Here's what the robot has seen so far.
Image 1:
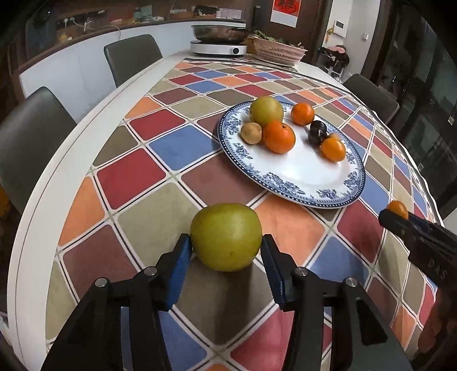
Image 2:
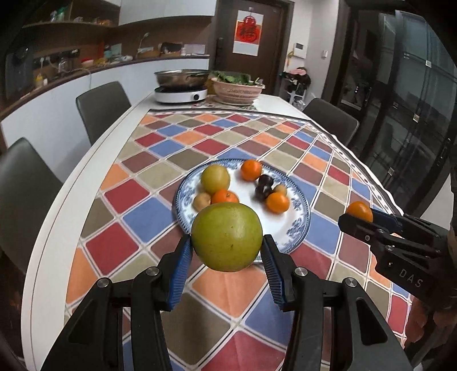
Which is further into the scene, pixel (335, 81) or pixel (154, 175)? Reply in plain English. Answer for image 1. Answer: Given pixel (335, 81) and pixel (154, 175), the farther one from the lens is pixel (335, 81).
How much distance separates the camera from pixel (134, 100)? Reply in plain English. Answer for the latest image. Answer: Pixel (134, 100) lies at roughly 153.5 cm from the camera.
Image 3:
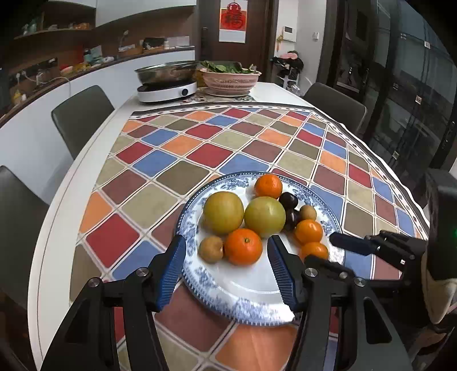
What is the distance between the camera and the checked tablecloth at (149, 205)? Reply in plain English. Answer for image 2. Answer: Seen from the camera, the checked tablecloth at (149, 205) lies at a depth of 25.8 cm.
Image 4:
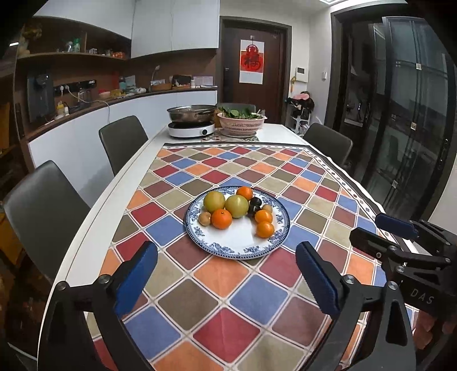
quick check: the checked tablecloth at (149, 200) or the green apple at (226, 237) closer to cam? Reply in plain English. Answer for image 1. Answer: Comparing the checked tablecloth at (149, 200) and the green apple at (226, 237), the smaller distance from the camera belongs to the green apple.
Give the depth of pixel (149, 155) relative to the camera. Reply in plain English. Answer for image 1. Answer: From the lens, pixel (149, 155) is about 18.7 cm away.
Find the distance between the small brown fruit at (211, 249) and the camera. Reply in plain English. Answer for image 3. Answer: The distance from the camera to the small brown fruit at (211, 249) comes out to 17.2 cm.
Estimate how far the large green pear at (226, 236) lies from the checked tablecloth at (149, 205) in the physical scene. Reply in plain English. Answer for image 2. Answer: The 3D distance between the checked tablecloth at (149, 205) and the large green pear at (226, 236) comes to 20.2 cm.
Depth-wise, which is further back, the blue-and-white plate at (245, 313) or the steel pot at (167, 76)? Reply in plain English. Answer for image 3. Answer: Of the blue-and-white plate at (245, 313) and the steel pot at (167, 76), the more distant from the viewpoint is the steel pot.
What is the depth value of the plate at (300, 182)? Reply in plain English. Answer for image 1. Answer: The plate at (300, 182) appears at a camera distance of 17.4 cm.
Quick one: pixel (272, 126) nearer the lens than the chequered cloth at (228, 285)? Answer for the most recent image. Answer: Nope.
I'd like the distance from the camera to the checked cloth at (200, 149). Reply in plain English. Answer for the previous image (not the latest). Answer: Relative to the camera, the checked cloth at (200, 149) sits at a depth of 34.0 cm.
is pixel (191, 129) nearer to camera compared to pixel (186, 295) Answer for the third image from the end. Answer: Nope.
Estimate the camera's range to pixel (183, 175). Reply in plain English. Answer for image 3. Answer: Seen from the camera, pixel (183, 175) lies at a depth of 28.4 cm.
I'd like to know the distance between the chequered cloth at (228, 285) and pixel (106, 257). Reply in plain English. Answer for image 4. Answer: Measured in 3D, the distance from the chequered cloth at (228, 285) to pixel (106, 257) is 23.4 cm.
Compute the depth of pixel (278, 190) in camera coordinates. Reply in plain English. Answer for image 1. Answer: Relative to the camera, pixel (278, 190) sits at a depth of 15.7 cm.
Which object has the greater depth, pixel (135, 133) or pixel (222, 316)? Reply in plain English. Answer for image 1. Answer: Of pixel (135, 133) and pixel (222, 316), the more distant from the viewpoint is pixel (135, 133).
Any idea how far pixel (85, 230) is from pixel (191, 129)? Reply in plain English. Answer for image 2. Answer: Pixel (191, 129) lies at a distance from pixel (85, 230) of about 38.4 cm.
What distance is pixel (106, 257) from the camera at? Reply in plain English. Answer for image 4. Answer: The camera sees pixel (106, 257) at a depth of 26.3 cm.
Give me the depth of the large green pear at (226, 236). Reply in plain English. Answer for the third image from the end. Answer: The estimated depth of the large green pear at (226, 236) from the camera is 9.7 cm.
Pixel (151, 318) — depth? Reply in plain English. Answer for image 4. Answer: Measured from the camera, pixel (151, 318) is 18.6 cm away.
